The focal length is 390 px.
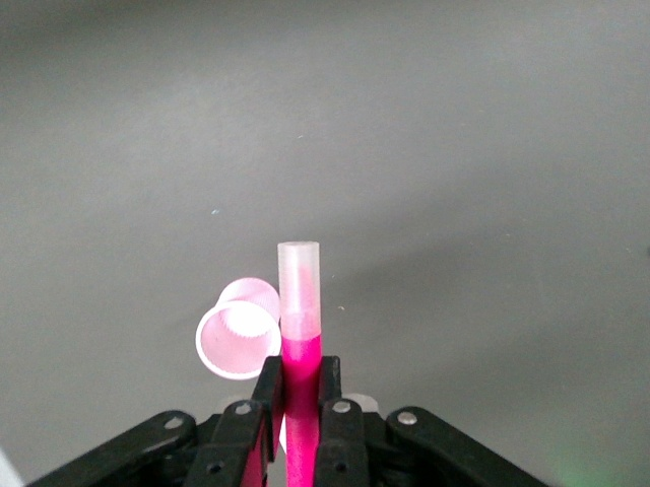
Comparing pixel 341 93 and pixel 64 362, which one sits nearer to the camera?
pixel 341 93

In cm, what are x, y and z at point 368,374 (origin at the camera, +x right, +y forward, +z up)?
(5.6, 54.8, -17.7)

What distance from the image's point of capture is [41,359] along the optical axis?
51.1cm

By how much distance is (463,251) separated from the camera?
0.517 meters

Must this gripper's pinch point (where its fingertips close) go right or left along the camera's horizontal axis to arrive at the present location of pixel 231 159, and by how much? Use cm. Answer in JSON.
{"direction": "left", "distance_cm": 10.6}

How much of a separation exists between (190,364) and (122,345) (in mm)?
91

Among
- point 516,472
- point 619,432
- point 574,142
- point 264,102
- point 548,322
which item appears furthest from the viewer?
point 619,432

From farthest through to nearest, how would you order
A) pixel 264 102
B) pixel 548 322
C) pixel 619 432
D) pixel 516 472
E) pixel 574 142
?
1. pixel 619 432
2. pixel 548 322
3. pixel 574 142
4. pixel 264 102
5. pixel 516 472

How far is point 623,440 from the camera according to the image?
602 millimetres

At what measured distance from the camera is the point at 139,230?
1.583 feet

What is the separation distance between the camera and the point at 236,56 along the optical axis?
0.446m

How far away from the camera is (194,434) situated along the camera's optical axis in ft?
0.367

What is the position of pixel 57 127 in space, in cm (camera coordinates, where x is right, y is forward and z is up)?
(-31.2, 44.9, 13.9)

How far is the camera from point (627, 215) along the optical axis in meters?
0.520

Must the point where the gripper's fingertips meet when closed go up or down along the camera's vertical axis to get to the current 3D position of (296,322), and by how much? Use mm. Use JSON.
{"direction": "up", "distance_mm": 35}

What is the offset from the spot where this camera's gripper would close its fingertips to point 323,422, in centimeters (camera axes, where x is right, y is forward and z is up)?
(0.9, -5.3, 1.2)

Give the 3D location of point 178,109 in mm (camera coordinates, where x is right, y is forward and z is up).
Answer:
(-174, 454, 161)

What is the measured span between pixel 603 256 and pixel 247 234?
47.9cm

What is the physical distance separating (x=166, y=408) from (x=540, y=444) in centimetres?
55.6

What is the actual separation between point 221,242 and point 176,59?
8.55 inches

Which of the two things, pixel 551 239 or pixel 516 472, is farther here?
pixel 551 239

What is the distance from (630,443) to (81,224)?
2.774 ft

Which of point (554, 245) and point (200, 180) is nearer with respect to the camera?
point (200, 180)

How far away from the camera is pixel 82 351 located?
51.3 cm

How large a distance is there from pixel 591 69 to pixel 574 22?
5.9 centimetres

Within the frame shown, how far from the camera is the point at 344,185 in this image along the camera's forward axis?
487mm

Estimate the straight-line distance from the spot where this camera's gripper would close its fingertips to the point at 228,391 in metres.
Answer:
0.417
